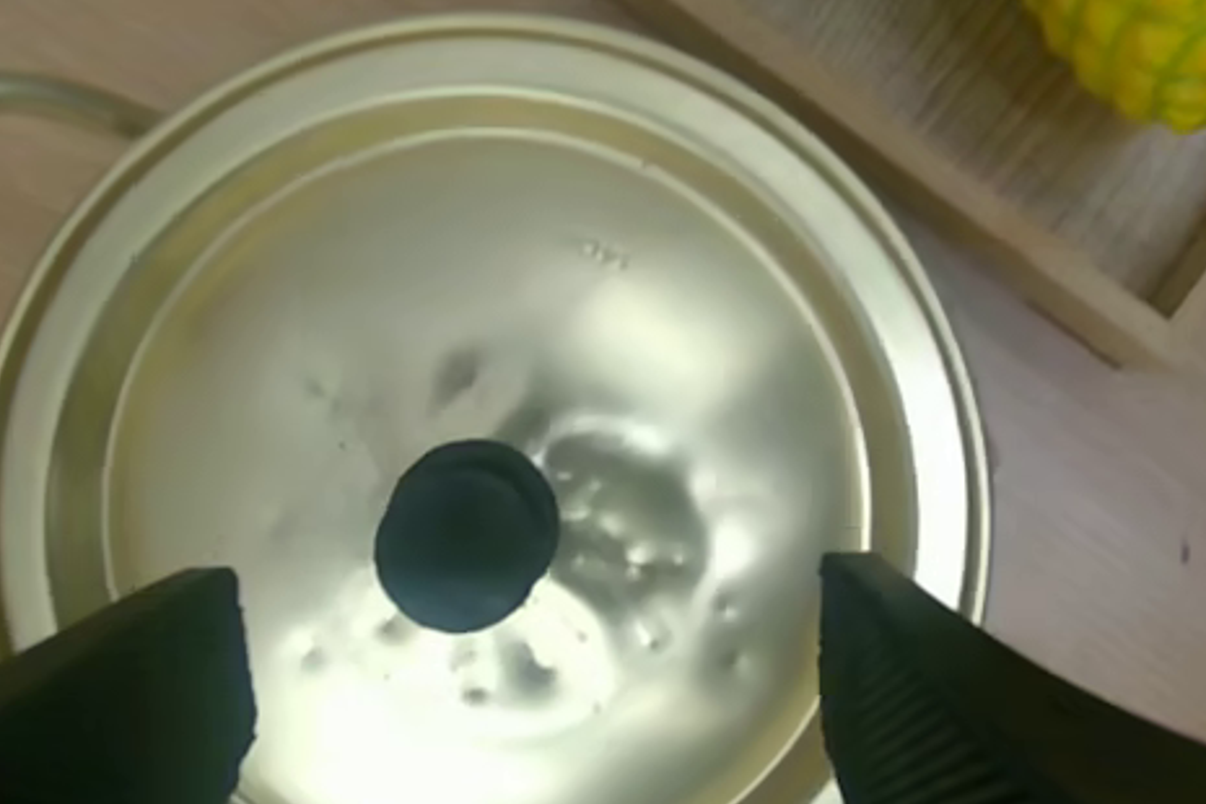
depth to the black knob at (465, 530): 14 centimeters
